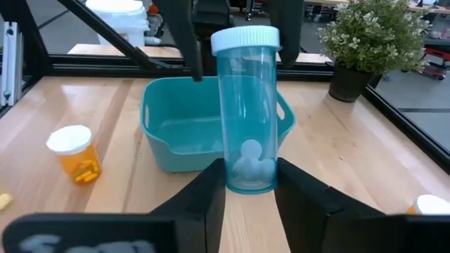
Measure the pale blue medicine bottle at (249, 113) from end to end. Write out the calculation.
True size: about 6.7 cm
Edge pixels: (244, 26), (255, 193)
Apparent size = sqrt((255 - 244)^2 + (193 - 26)^2) = 167 px
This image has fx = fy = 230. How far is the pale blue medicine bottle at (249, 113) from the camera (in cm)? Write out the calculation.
Distance from the camera = focal length * true size / apparent size = 230 * 6.7 / 167 = 9.2 cm
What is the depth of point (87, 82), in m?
0.47
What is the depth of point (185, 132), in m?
0.38
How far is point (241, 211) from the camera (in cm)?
28.3
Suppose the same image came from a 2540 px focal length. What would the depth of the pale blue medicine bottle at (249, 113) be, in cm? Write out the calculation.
Distance from the camera = focal length * true size / apparent size = 2540 * 6.7 / 167 = 101.9 cm
